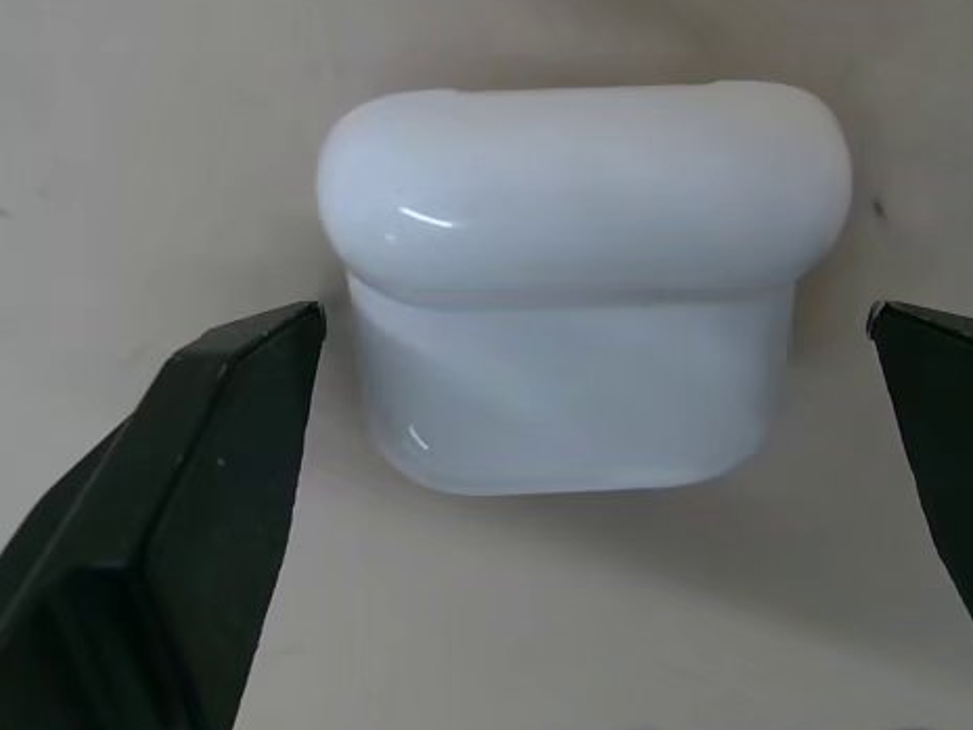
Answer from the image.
> What's the grasp width for the white case?
Options: 47mm | 123mm | 29mm | 76mm
47mm
> What is the depth value of the white case?
Options: 81mm | 119mm | 55mm
81mm
